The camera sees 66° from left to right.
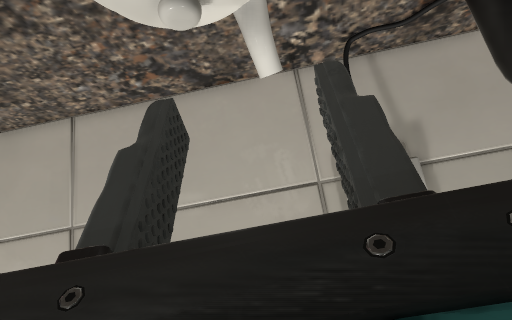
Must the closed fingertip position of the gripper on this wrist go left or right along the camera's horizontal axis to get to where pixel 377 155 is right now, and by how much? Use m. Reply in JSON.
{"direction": "right", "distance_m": 0.032}

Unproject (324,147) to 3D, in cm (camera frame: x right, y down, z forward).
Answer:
(8.0, -1.5, 46.2)

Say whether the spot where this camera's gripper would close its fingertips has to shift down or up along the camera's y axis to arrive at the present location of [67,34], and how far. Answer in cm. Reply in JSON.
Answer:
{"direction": "up", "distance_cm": 10.1}

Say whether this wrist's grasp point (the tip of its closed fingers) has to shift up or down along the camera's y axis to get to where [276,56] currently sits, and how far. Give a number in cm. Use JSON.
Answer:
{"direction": "up", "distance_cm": 5.4}

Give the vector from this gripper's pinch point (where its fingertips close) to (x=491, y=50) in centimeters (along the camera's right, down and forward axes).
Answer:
(12.8, -3.7, 5.8)

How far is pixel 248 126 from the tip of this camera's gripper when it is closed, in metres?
0.335

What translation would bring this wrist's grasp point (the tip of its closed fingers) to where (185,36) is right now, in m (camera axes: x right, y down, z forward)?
(-0.071, -0.108, 0.263)

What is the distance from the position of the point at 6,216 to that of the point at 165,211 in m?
0.481

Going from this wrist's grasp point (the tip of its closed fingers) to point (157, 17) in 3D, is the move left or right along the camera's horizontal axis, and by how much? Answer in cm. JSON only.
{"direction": "left", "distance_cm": 4.7}

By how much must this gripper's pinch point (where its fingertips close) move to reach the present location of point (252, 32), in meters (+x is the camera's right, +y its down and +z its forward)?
(0.001, -0.069, 0.129)

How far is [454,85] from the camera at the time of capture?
18.14 inches

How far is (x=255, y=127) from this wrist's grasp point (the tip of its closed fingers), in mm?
333

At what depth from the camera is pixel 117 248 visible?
9.1 cm

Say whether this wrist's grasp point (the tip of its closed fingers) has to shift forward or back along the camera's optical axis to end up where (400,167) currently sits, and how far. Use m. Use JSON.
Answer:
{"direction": "back", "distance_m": 0.062}

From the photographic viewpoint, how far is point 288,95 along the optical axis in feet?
1.608

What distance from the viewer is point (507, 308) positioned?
0.048 meters

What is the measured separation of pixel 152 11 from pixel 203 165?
294 millimetres

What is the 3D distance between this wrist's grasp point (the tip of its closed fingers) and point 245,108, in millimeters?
346

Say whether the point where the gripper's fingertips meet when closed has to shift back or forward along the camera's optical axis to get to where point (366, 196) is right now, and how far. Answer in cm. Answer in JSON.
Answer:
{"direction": "back", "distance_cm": 6.6}

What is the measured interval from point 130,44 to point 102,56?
37mm
